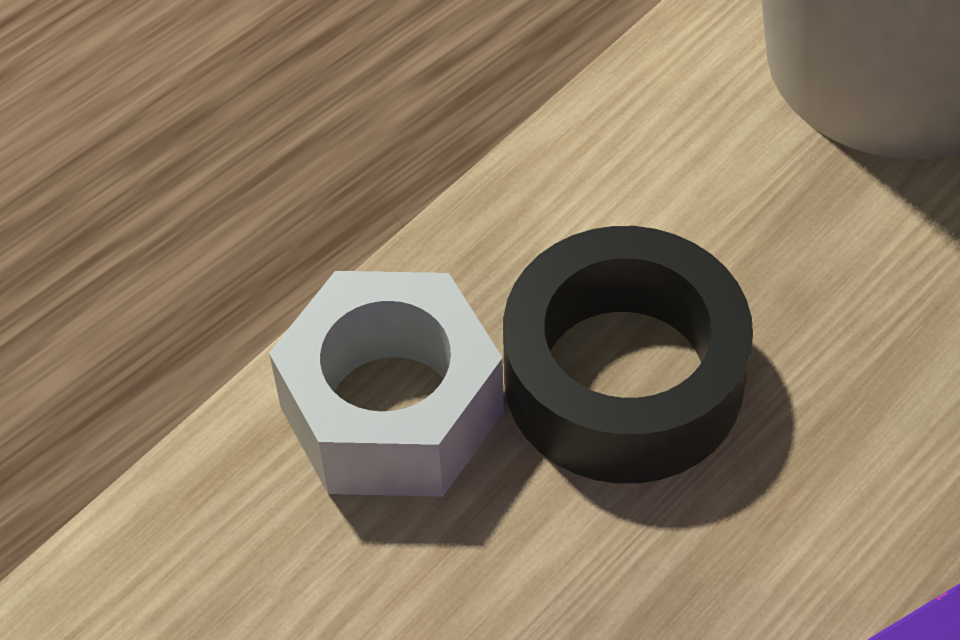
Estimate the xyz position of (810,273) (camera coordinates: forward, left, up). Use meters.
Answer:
(0.400, -0.068, 0.010)

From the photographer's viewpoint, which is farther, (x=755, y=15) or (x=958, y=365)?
(x=755, y=15)

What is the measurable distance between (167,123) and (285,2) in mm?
43

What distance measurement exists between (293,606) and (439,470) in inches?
1.46

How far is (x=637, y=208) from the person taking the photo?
41.0cm

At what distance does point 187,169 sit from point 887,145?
15.0 centimetres

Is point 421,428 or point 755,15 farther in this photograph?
point 755,15

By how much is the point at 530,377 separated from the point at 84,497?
3.54 inches

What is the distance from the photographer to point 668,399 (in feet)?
1.187

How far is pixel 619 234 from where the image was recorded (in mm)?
383

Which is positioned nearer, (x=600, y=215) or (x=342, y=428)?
(x=342, y=428)

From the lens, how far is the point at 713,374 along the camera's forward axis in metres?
0.365

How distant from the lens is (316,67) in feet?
1.426

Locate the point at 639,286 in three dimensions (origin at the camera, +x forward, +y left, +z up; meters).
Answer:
(0.387, -0.032, 0.007)

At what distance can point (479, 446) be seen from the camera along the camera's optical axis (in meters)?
0.379

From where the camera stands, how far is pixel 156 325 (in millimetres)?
397

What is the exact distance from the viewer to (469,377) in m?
0.364
